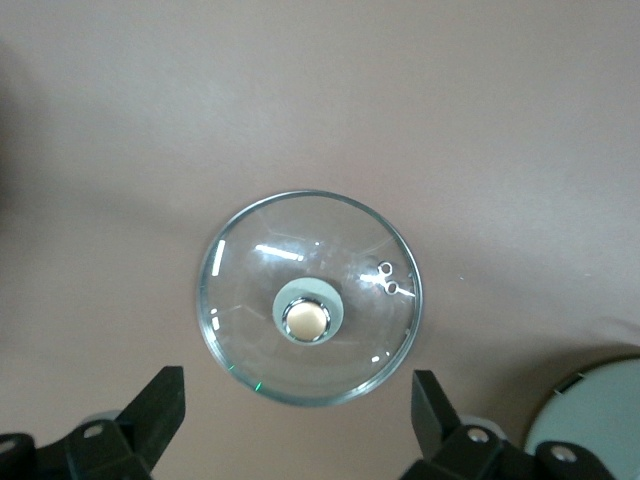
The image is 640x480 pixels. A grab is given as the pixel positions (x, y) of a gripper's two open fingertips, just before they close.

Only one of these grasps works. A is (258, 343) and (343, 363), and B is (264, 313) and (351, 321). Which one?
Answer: B

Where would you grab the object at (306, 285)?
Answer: [[265, 298], [353, 313]]

